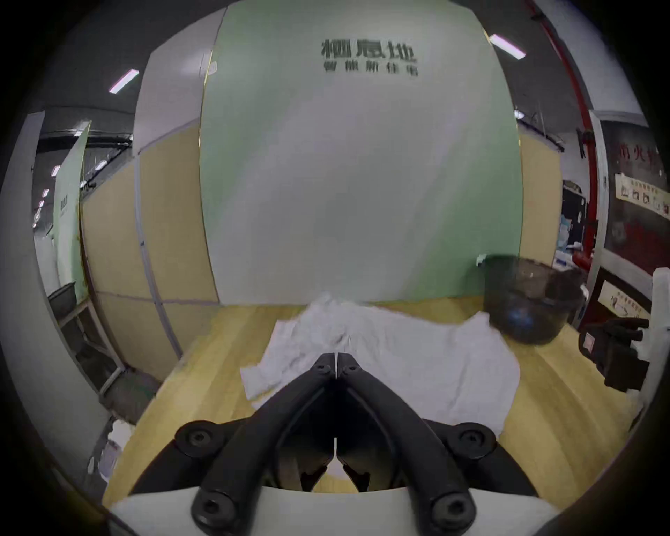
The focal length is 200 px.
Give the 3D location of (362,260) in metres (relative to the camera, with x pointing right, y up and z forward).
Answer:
(0.082, 0.025, 0.592)

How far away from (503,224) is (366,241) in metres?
0.494

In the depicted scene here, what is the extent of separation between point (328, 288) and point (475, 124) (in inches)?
28.98

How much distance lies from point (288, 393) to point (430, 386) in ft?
1.205

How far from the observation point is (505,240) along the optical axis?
0.532 metres

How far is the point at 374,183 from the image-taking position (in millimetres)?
520

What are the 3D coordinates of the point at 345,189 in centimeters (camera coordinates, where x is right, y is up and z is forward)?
(2.9, 22.4, 53.0)

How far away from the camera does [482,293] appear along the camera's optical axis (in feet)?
1.962

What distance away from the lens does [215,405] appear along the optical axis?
11.51 inches

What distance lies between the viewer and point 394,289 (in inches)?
24.25

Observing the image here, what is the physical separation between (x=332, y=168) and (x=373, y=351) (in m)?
0.492

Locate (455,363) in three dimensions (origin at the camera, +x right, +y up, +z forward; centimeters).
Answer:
(26.6, -20.9, 35.9)

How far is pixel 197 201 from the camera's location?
0.558 meters

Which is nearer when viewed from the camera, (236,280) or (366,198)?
(366,198)

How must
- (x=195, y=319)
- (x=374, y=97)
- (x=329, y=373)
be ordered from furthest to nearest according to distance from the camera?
(x=195, y=319) > (x=374, y=97) > (x=329, y=373)

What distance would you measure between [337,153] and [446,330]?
571 mm

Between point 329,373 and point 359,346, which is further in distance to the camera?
point 359,346

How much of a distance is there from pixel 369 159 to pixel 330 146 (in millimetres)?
114

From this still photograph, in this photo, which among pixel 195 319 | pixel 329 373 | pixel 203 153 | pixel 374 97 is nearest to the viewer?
pixel 329 373

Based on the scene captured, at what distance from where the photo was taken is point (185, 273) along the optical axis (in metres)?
0.651

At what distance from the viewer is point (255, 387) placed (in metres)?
0.350

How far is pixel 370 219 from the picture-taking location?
21.76 inches
